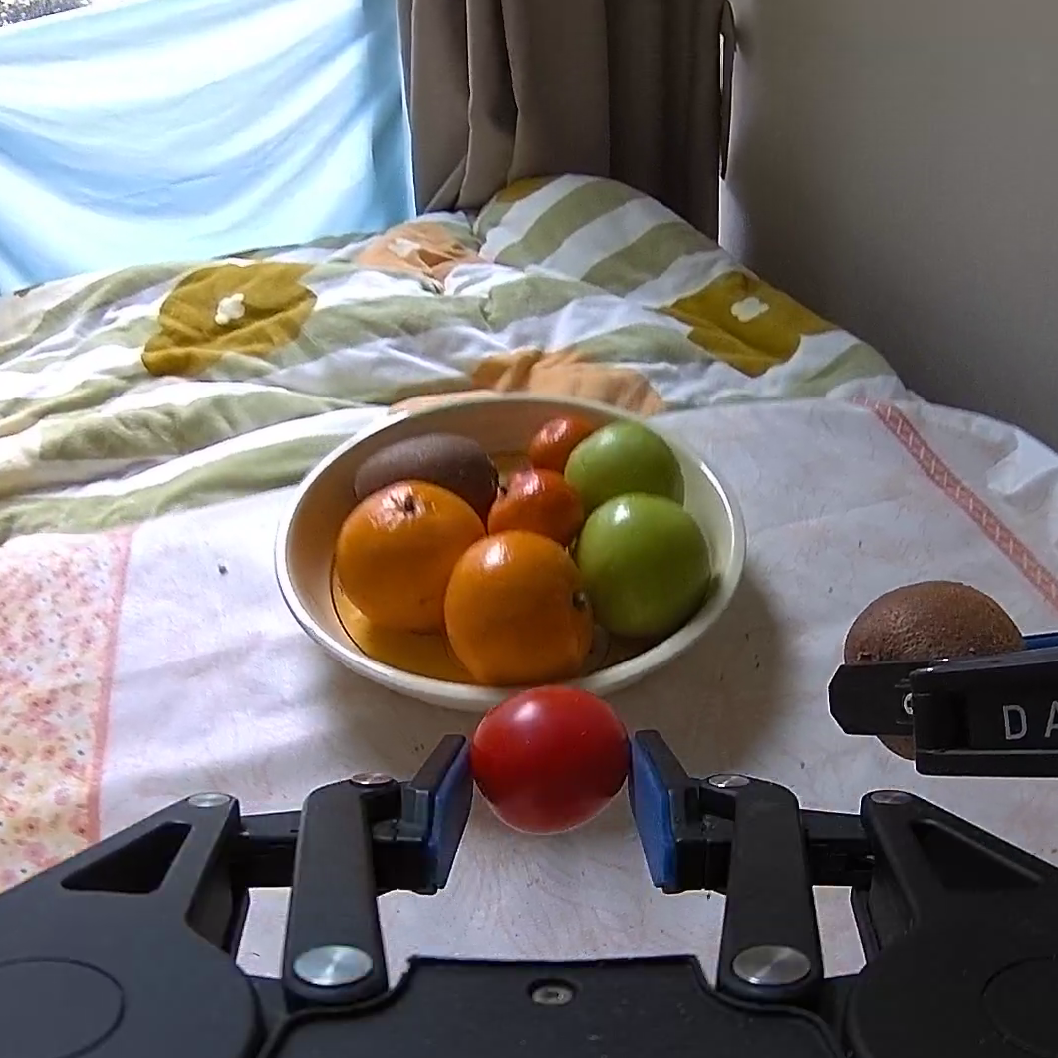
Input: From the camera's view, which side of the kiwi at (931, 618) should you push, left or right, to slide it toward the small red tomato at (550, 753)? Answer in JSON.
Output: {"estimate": "right"}
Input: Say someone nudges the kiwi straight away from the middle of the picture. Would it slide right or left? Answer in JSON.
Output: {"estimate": "right"}
